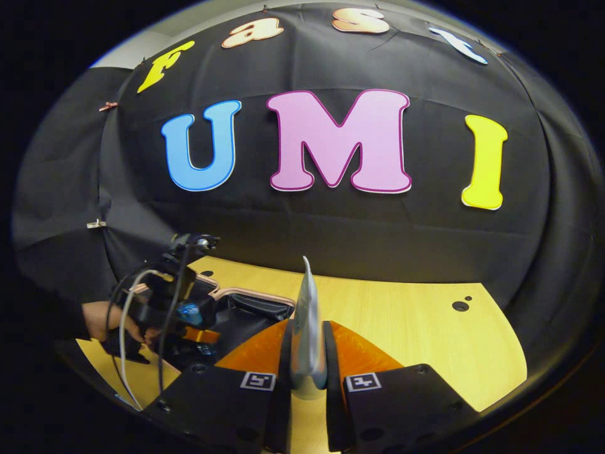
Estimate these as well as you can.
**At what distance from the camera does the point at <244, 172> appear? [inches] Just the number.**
21.5

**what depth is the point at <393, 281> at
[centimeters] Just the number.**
59.1

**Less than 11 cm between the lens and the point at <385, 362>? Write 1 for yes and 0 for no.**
1

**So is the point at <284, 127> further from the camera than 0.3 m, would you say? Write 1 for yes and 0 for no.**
1

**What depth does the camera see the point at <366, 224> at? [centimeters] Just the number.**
52.6

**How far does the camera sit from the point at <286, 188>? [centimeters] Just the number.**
53.7

